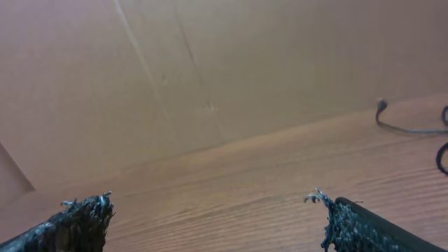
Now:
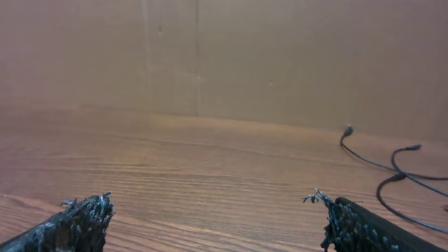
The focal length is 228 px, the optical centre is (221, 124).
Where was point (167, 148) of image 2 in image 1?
[205, 186]
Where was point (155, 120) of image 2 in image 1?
[187, 162]
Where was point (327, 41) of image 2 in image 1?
[320, 28]
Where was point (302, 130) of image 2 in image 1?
[331, 122]
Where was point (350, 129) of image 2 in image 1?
[383, 102]
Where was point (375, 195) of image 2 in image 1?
[436, 168]
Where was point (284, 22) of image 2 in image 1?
[271, 28]
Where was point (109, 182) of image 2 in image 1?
[160, 237]
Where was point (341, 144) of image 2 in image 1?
[378, 122]
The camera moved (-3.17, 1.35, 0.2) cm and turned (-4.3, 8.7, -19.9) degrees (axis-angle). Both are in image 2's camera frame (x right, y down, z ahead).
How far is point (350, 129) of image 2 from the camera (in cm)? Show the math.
Match in image 1: (383, 102)
Lens distortion: small
Without the rotation = (383, 102) rotated by (4.3, -8.7, 19.9) degrees = (337, 134)
Parallax in x = 337 - 350 = -13 px
Pixels from centre = 337 - 221 = 116 px
Depth = (focal length * move right - pixels from centre * move ahead) / parallax = (228 * (-3.17) - 116 * 0.2) / (-13) = (-722.76 - 23.2) / (-13) = -745.96 / (-13) = 57.4 cm
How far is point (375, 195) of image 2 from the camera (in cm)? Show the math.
Match in image 1: (436, 168)
Lens distortion: small
Without the rotation = (436, 168) rotated by (4.3, -8.7, 19.9) degrees = (355, 203)
Parallax in x = 355 - 375 = -20 px
Pixels from centre = 355 - 221 = 134 px
Depth = (focal length * move right - pixels from centre * move ahead) / parallax = (228 * (-3.17) - 134 * 0.2) / (-20) = (-722.76 - 26.8) / (-20) = -749.56 / (-20) = 37.5 cm
